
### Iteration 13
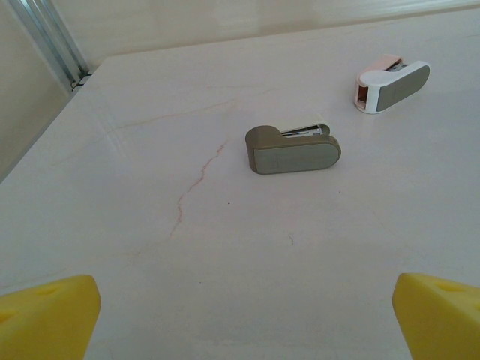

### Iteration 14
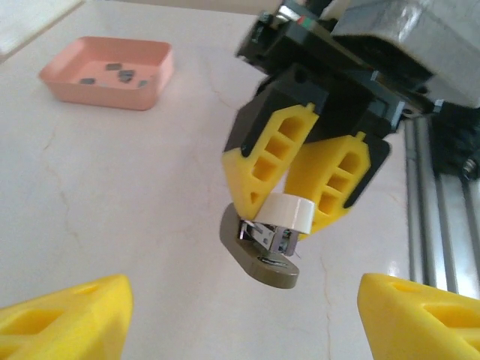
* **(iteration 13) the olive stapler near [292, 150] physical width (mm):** 31
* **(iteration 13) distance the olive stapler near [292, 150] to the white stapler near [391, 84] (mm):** 107
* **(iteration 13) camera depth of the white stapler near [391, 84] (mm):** 236
